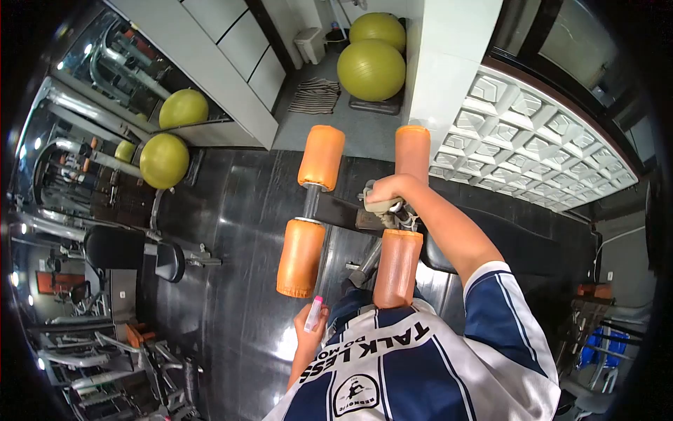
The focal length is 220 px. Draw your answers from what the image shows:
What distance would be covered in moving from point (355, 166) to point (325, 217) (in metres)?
0.924

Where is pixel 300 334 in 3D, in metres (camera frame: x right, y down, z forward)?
(-0.082, 0.269, 0.457)

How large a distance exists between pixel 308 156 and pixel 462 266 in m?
0.562

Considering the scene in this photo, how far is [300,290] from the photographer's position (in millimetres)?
616

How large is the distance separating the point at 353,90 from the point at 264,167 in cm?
90.3

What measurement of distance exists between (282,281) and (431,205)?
480 mm

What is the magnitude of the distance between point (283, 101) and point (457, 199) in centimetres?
167.6

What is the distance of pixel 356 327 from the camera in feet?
1.352

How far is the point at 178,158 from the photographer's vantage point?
56.24 inches

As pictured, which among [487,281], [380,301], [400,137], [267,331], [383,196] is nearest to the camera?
[487,281]

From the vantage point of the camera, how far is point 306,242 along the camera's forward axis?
0.639m

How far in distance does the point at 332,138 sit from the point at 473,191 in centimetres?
122.7

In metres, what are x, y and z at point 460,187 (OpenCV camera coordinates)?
(0.908, -0.240, 1.356)

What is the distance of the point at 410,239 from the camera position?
581mm

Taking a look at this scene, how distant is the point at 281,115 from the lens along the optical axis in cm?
169.6

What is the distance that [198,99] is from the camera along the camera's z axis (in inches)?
56.17

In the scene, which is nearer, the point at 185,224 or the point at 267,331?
the point at 267,331

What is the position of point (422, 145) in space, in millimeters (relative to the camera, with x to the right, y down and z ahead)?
(279, -240, 617)

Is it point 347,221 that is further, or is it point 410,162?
point 347,221

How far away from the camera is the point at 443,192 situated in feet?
4.609

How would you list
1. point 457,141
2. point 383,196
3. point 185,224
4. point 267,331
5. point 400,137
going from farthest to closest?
point 185,224, point 267,331, point 457,141, point 400,137, point 383,196

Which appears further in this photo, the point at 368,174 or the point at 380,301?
the point at 368,174

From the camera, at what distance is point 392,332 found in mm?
326
